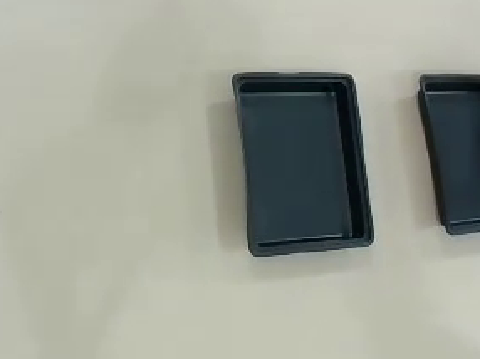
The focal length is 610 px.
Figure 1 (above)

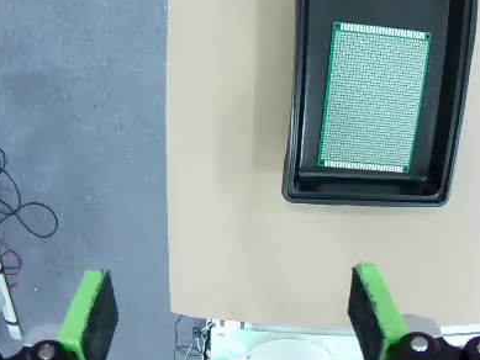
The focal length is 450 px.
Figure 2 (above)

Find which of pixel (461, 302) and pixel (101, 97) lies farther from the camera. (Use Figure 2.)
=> pixel (101, 97)
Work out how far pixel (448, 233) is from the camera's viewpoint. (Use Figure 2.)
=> 39.0 centimeters
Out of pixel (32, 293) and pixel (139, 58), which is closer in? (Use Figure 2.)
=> pixel (139, 58)
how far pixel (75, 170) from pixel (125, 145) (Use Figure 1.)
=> 5.7 centimeters
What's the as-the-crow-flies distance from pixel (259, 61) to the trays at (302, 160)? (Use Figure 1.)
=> 12.0 centimeters
